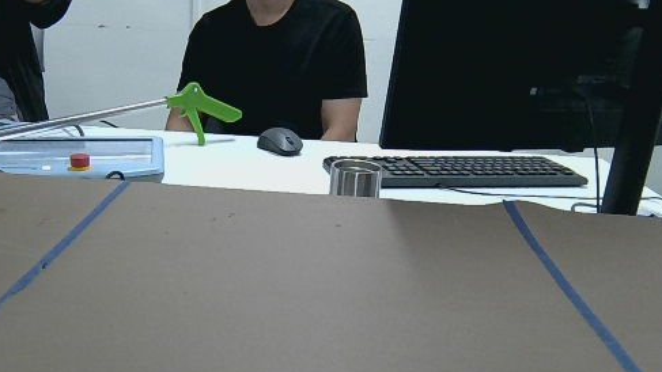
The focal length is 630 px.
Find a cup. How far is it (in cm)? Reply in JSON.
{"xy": [354, 177], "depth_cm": 68.7}
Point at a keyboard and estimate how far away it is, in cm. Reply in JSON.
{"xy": [417, 170], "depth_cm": 107.6}
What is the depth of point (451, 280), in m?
0.487
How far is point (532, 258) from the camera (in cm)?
53.5
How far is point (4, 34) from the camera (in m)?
1.635
